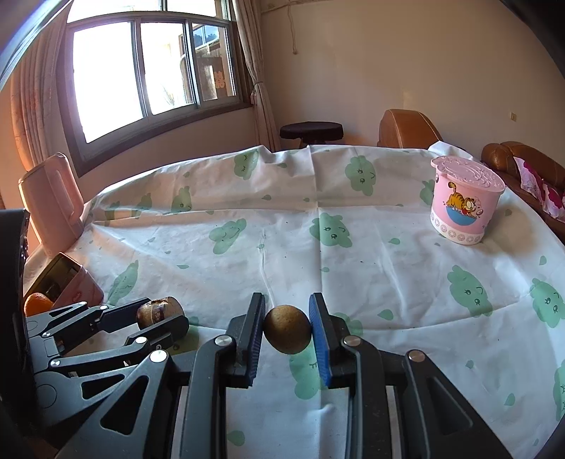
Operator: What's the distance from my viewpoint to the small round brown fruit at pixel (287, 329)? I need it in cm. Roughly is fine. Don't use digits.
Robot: Ten centimetres.
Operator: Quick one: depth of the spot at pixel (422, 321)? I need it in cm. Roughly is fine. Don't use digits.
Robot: Fourteen centimetres.
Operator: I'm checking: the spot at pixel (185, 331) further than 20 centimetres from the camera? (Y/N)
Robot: N.
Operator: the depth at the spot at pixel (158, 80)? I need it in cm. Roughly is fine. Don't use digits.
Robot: One hundred four centimetres.
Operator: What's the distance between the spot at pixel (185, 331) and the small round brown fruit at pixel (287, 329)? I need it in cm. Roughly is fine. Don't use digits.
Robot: Nine centimetres.
